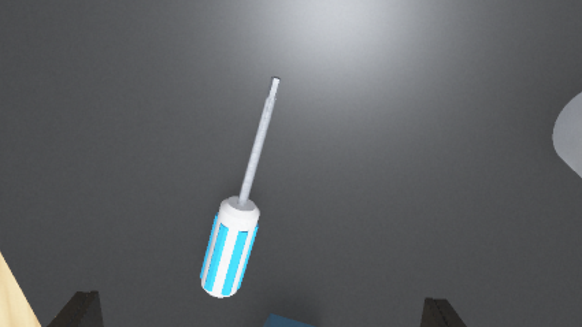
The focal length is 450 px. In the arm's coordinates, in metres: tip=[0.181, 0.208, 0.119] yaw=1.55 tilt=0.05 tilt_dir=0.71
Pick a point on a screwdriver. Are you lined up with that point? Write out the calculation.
Screwdriver: at (237, 219)
Spot straight below the gripper: (260, 169)
Error right in the picture ≈ -0.012 m
Error up in the picture ≈ -0.018 m
Picture right, in the arm's axes = (cos(yaw), sin(yaw)) = (cos(1.55), sin(1.55)) = (0.021, 1.000)
Picture up, in the arm's axes = (-sin(yaw), cos(yaw)) = (-1.000, 0.021)
Move = error right × picture right + error up × picture up = -0.012 × (0.021, 1.000) + (-0.018) × (-1.000, 0.021) = (0.018, -0.012) m
Goal = tip + move = (0.181, 0.208) + (0.018, -0.012) = (0.199, 0.196) m
Distance to move = √(0.018² + (-0.012)²) = 0.022 m
Lined up (within 0.02 m)? 0.022 ≥ 0.02, so no
